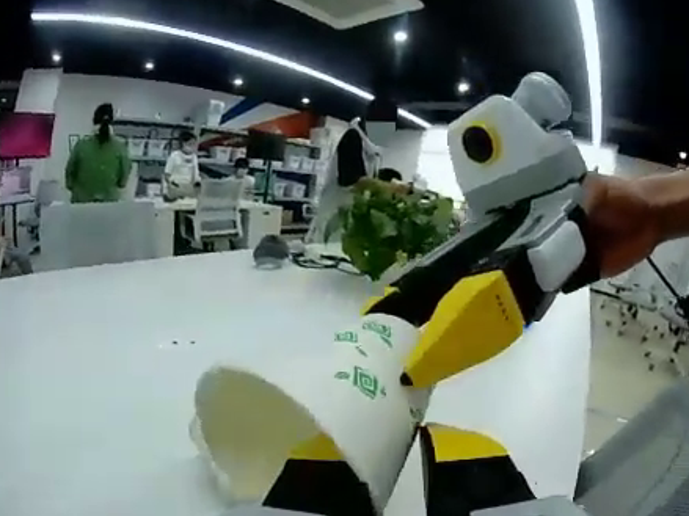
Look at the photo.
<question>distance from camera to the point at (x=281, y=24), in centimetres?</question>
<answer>It's about 312.7 cm away.</answer>
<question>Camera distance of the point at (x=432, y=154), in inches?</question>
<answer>About 234.0 in.</answer>
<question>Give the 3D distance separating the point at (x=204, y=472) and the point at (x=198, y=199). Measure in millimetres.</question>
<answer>I'd say 2752 mm.</answer>
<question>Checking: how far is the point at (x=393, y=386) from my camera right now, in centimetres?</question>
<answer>Around 10.6 cm.</answer>
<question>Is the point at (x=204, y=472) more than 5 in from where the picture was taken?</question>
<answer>yes</answer>
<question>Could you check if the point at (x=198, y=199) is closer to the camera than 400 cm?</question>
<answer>yes</answer>
